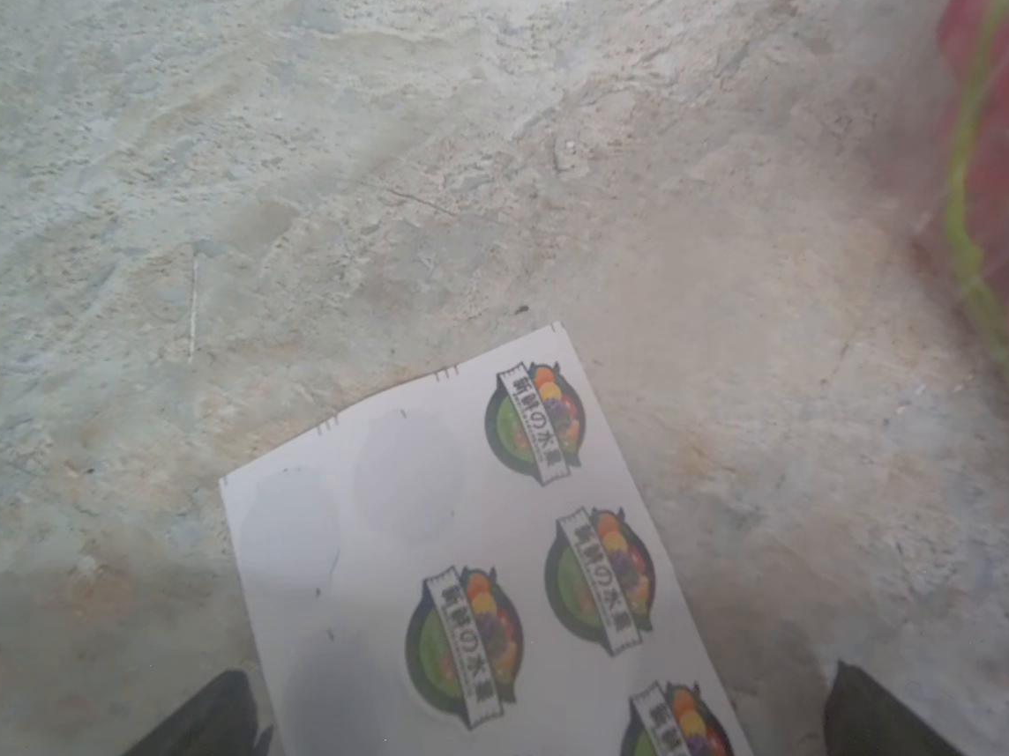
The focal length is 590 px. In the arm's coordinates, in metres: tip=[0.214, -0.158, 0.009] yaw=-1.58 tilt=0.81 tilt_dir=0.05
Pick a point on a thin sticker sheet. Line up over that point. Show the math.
Thin sticker sheet: pixel (452, 531)
Spot straight below the gripper: (544, 682)
Gap right in the image: about -0.016 m
Gap up in the image: about 0.023 m
Image right, in the arm's axes = (cos(yaw), sin(yaw)) = (cos(-1.58), sin(-1.58)) = (-0.009, -1.000)
Image up, in the arm's axes = (-sin(yaw), cos(yaw)) = (1.000, -0.009)
Move = gap right * image right + gap up * image up = -0.016 * (-0.009, -1.000) + 0.023 * (1.000, -0.009) = (0.023, 0.016) m
Target = tip + move = (0.214, -0.158) + (0.023, 0.016) = (0.237, -0.142) m
Length of the move = sqrt(0.023^2 + 0.016^2) = 0.028 m
Already lined up (within 0.02 m)? 0.028 >= 0.02, so no
